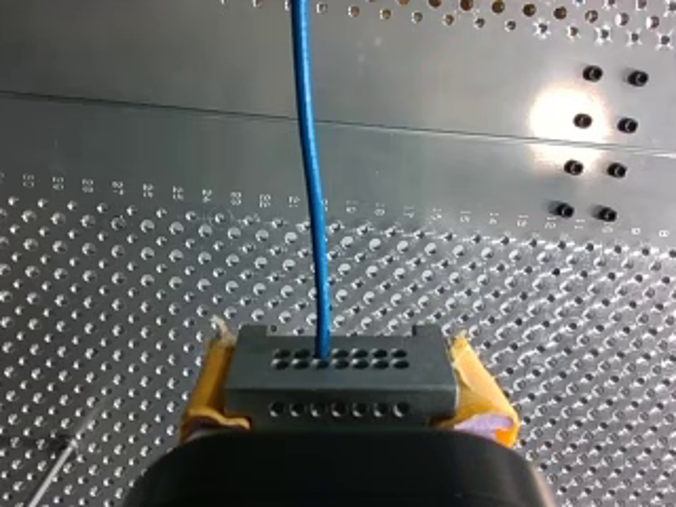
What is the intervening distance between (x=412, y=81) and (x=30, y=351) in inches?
13.15

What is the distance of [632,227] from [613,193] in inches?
1.15

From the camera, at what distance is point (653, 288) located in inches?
18.22

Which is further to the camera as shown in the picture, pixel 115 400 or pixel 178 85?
pixel 115 400

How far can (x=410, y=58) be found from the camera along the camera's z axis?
1.359ft

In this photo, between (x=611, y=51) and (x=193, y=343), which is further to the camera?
(x=193, y=343)

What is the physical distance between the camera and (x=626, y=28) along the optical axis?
0.413 meters

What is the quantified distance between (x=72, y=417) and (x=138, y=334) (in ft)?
0.287

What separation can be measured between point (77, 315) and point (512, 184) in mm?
323

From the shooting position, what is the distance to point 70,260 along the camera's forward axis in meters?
0.447

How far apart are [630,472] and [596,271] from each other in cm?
17.4

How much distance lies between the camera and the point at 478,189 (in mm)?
439

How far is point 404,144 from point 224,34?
13.5 centimetres

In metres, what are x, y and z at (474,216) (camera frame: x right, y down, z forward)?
(0.095, -0.026, 0.445)

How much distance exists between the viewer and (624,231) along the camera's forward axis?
0.450 metres

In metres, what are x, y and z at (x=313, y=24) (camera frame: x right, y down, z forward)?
(-0.015, -0.145, 0.407)

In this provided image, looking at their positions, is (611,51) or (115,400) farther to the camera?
(115,400)

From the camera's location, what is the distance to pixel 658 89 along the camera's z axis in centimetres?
42.3

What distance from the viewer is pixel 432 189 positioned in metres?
0.438

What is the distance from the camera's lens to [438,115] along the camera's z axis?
0.425 metres

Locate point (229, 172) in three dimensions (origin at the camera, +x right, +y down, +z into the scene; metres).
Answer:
(-0.074, -0.055, 0.432)
